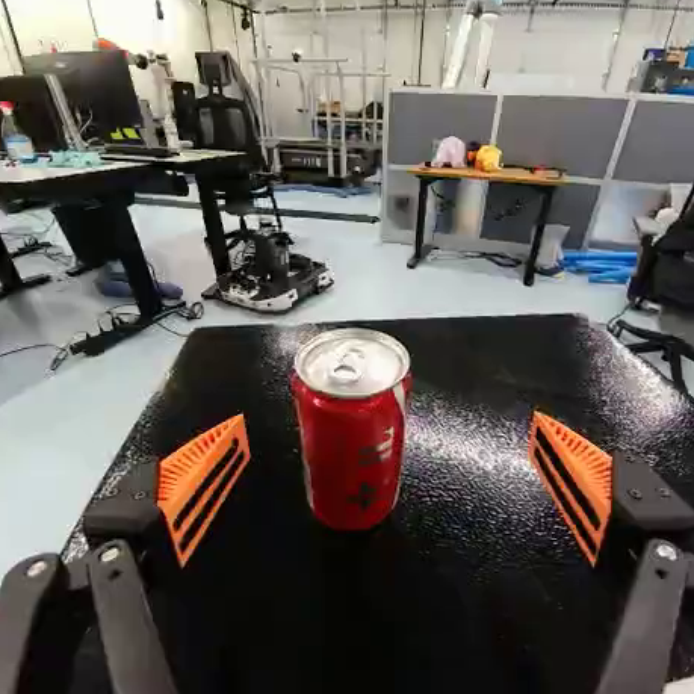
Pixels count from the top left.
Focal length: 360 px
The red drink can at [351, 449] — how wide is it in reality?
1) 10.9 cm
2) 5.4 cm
2
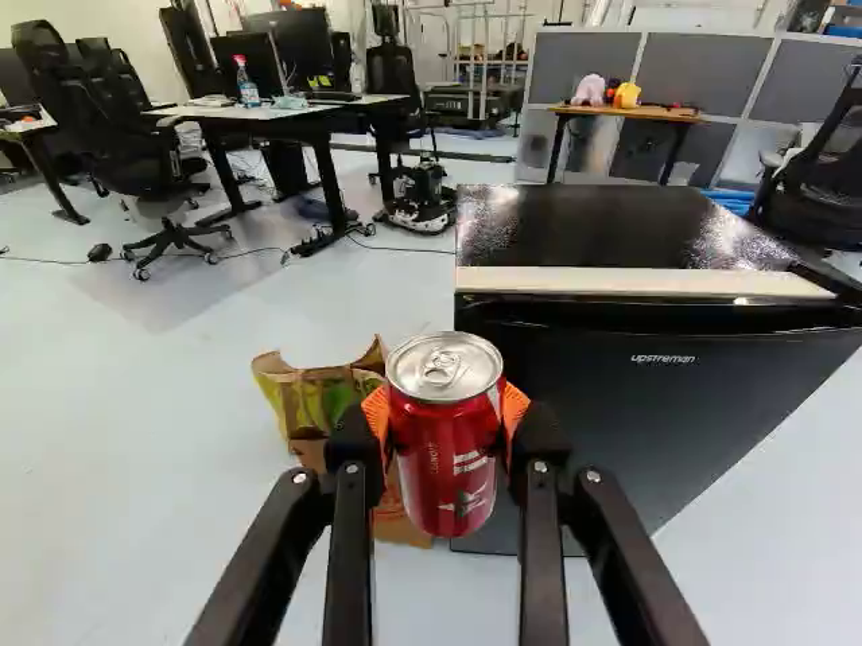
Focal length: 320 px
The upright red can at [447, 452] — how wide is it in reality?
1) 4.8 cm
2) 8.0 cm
1
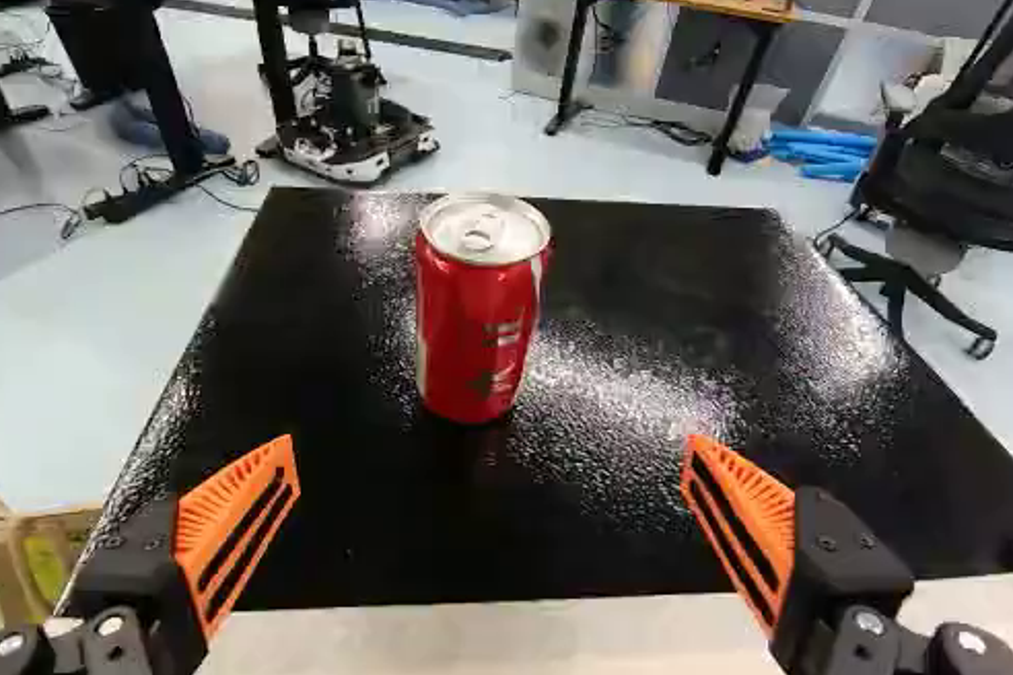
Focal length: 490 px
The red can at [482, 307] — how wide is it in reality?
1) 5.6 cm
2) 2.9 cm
1
